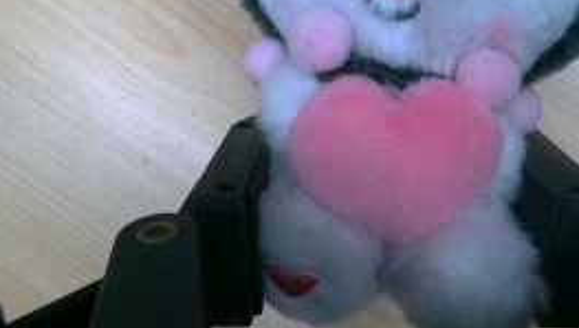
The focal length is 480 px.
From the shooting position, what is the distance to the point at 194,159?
173 millimetres

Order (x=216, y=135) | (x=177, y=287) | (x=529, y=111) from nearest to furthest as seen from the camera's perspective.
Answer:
(x=177, y=287) → (x=529, y=111) → (x=216, y=135)

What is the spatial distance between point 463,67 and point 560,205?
27 mm

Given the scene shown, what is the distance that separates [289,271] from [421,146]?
32 millimetres

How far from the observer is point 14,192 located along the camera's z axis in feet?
0.611

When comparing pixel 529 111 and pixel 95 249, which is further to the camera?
pixel 95 249

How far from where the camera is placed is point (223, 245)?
0.079m

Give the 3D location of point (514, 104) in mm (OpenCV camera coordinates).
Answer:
(40, -10, 81)

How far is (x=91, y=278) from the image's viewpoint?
0.185 m

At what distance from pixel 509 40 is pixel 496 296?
0.041 meters

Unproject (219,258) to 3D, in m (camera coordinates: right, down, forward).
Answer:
(-0.011, 0.015, 0.080)

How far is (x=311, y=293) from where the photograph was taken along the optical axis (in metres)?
0.085

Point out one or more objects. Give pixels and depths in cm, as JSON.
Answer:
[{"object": "small plush toy", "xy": [403, 91], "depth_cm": 7.9}]

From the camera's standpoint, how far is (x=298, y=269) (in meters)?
0.084

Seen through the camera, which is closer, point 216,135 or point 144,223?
point 144,223

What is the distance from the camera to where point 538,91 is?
150mm

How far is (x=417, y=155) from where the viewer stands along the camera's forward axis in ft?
0.240

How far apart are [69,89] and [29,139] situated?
0.079ft
